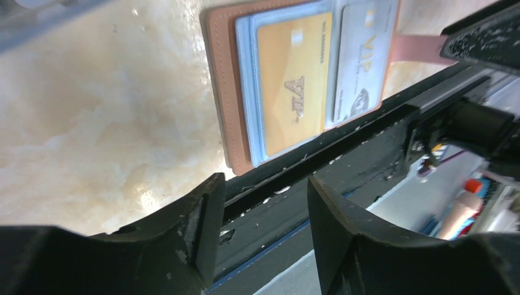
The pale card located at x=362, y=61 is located 12 cm from the end effector's fingertips.
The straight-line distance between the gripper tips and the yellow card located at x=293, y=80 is 7 cm.
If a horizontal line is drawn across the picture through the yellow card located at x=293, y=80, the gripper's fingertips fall below it.
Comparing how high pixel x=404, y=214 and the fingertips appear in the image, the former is lower.
